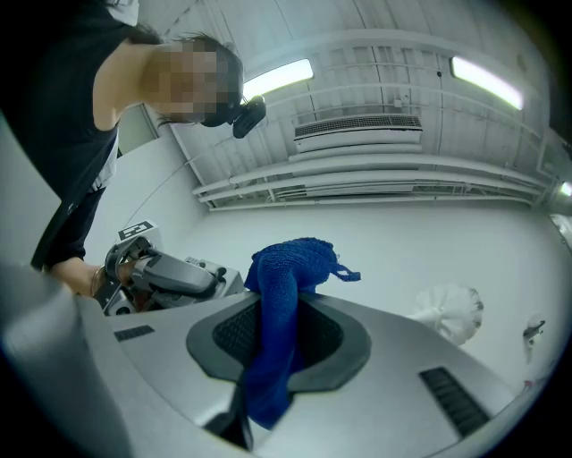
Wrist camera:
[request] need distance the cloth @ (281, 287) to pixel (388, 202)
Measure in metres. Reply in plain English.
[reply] Measured point to point, the cloth @ (281, 287) and pixel (388, 202) are 1.718 metres apart.
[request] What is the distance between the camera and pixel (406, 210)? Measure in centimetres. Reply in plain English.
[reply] Looking through the camera, pixel (406, 210) is about 113.4 centimetres away.
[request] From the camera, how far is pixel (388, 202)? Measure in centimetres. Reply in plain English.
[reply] Measured from the camera, pixel (388, 202) is 129.1 centimetres away.
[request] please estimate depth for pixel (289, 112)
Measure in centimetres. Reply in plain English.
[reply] The range from the camera to pixel (289, 112) is 125.7 centimetres.
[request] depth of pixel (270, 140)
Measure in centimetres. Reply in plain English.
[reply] The estimated depth of pixel (270, 140) from the camera is 156.1 centimetres.
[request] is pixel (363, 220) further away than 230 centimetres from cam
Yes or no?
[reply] no
